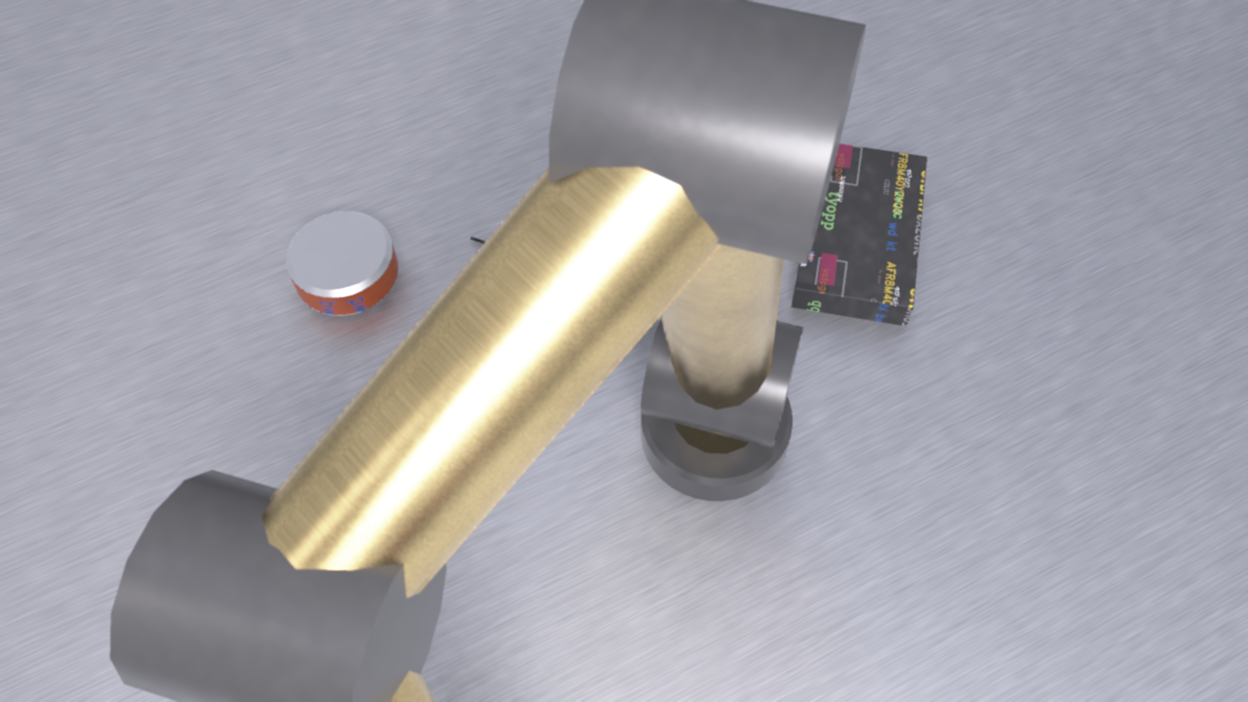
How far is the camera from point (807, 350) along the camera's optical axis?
2.956 feet

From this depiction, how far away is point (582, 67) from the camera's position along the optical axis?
1.220 ft

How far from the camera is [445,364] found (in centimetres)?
39.0

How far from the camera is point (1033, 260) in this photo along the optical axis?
0.943 m

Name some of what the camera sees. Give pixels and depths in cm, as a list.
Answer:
- box [866, 238]: 92.2 cm

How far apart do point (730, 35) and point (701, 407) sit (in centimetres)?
40.3

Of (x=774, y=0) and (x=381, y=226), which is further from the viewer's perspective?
(x=774, y=0)

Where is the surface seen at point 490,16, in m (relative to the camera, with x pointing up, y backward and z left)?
(0.321, -1.096, 0.128)

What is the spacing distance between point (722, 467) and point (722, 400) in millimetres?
107

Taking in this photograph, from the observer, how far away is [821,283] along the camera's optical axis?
90.0 cm

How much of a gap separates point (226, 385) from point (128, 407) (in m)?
0.075

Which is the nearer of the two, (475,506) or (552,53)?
(475,506)

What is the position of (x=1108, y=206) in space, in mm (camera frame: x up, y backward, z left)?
(123, -971, -412)

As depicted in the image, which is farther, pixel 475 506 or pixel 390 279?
pixel 390 279

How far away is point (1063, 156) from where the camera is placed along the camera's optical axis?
1.000m

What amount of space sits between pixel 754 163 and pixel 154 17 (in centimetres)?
92.3

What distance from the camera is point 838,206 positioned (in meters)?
0.939

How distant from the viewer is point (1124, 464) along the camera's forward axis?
84.8 cm
